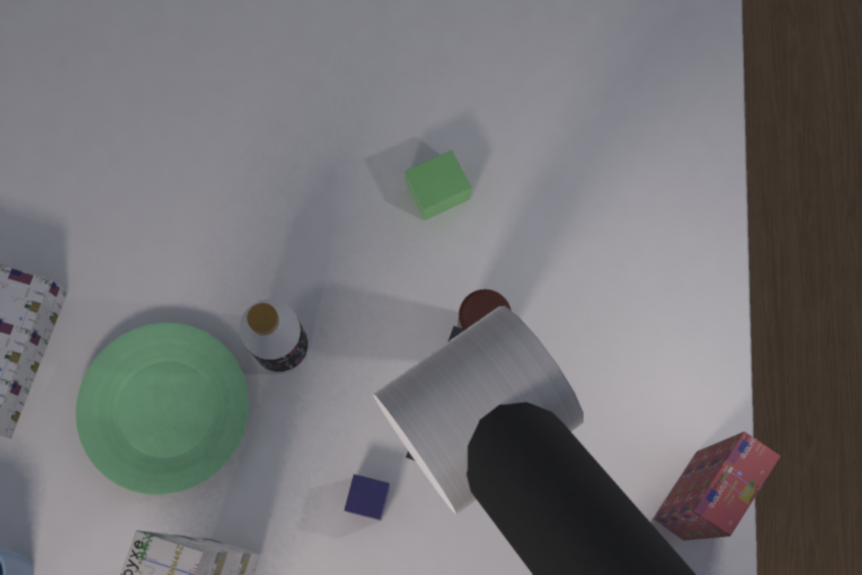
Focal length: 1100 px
What's farther from the viewpoint: the box located at column 716, row 488 or the point at column 437, row 488?
A: the box located at column 716, row 488
B: the point at column 437, row 488
A: the box located at column 716, row 488
What's farther from the viewpoint: the point at column 637, row 520 or the cube located at column 367, row 497?
A: the point at column 637, row 520
B: the cube located at column 367, row 497
B: the cube located at column 367, row 497
What's farther from the viewpoint: the point at column 828, row 277 or the point at column 179, row 241?
A: the point at column 179, row 241
B: the point at column 828, row 277
B: the point at column 828, row 277
